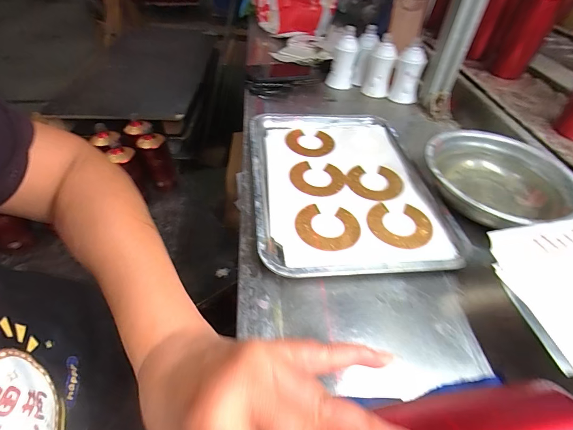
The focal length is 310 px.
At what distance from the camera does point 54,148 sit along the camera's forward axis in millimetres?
262

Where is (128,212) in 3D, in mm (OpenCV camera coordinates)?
(-133, -2, 262)

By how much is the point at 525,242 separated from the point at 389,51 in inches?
19.38

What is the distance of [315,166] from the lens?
1.618ft

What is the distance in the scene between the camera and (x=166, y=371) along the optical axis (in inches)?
7.21

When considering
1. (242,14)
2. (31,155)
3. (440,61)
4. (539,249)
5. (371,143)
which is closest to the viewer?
(31,155)

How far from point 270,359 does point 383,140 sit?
0.464 meters

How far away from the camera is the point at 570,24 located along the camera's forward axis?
105.1cm

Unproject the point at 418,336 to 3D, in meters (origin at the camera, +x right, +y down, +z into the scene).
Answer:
(0.135, 0.125, 0.319)

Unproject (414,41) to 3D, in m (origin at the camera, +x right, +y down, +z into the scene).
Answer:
(0.265, -0.359, 0.644)

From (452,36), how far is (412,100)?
0.456ft

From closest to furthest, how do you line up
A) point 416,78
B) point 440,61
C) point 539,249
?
point 539,249, point 440,61, point 416,78

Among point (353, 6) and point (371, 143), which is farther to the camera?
point (353, 6)

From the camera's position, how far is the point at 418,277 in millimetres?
360

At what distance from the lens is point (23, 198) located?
242 mm

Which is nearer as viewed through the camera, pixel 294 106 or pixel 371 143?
pixel 371 143

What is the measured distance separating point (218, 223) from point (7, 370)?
82.7 centimetres

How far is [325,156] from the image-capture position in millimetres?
513

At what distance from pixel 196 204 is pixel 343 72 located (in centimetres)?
58.6

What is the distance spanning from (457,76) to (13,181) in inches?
29.28

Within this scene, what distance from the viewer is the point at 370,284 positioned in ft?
1.149

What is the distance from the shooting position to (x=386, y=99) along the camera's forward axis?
701mm

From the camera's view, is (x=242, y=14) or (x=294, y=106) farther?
(x=242, y=14)
